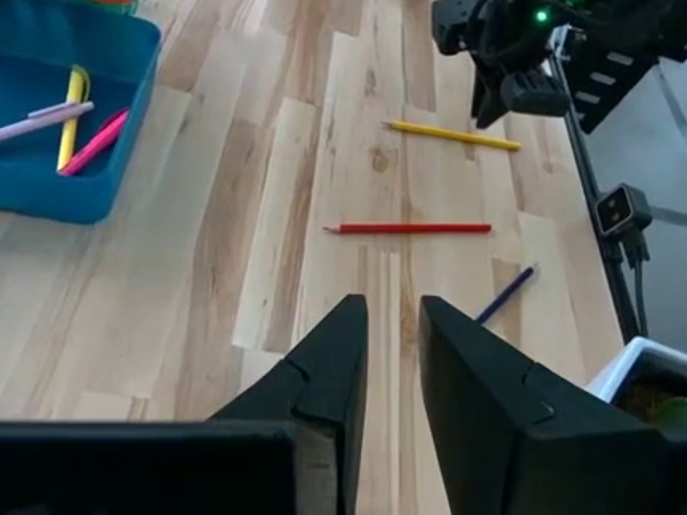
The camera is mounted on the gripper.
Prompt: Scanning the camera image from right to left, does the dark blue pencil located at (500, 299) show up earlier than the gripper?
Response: Yes.

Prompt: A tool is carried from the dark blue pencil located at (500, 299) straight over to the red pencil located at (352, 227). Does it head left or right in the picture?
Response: Left.

